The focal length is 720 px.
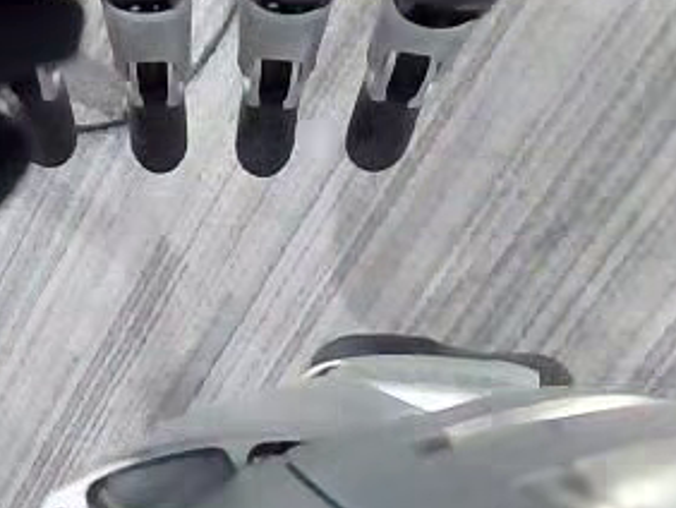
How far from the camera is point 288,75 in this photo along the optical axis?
16.5 centimetres

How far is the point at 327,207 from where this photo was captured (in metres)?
0.60

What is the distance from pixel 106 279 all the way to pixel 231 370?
140 mm

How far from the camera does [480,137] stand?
0.59 metres

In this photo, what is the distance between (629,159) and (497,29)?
134 mm

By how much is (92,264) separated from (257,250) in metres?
0.15

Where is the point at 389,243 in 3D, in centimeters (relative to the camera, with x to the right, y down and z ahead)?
(3.8, -0.8, 59.7)

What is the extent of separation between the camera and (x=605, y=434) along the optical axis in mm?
124

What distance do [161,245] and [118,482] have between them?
1.663 feet

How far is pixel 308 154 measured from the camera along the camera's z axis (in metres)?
0.61

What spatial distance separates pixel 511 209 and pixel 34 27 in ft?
1.80

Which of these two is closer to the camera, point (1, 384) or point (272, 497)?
point (272, 497)

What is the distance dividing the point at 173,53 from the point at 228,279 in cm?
46.7

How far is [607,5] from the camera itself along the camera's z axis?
0.59 meters

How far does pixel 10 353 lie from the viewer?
631 millimetres

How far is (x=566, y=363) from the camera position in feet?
1.88

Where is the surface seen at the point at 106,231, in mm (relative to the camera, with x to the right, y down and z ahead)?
(-204, -22, 624)

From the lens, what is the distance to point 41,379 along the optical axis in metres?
0.62

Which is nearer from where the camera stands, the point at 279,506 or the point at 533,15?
the point at 279,506

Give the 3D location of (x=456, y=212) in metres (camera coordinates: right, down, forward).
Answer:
(0.086, -0.031, 0.591)
